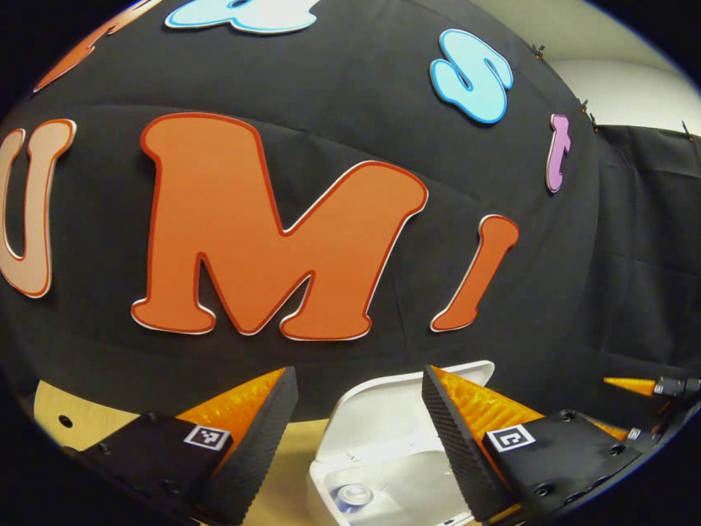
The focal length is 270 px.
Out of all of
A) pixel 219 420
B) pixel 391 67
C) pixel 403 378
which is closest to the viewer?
pixel 219 420

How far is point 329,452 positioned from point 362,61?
1.733ft

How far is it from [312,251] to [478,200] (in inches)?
12.36

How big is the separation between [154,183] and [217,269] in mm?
134

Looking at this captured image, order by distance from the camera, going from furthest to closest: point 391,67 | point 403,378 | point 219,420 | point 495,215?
point 495,215 > point 391,67 > point 403,378 > point 219,420

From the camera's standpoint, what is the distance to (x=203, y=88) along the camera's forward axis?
0.190 meters

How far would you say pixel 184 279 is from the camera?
0.857ft

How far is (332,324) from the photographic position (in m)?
0.379

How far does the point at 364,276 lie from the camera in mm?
365

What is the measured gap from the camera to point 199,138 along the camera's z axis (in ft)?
0.690

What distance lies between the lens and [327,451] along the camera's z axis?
0.649 feet

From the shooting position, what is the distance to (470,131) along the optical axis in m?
0.362

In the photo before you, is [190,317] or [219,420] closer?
[219,420]

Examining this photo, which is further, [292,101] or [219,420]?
[292,101]

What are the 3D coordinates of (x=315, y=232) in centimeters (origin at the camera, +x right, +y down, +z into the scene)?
(-4.2, -4.1, 30.8)

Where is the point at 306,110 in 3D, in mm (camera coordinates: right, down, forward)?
(-52, -199, 252)

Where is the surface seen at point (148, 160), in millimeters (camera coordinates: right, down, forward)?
(-216, -121, 196)

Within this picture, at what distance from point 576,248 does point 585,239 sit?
0.074 metres

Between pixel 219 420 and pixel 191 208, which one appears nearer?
pixel 219 420

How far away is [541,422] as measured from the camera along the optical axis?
2.32 inches

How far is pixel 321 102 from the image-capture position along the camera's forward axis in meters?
0.255

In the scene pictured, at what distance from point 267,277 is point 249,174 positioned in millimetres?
137

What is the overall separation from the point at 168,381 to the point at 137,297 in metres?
0.182
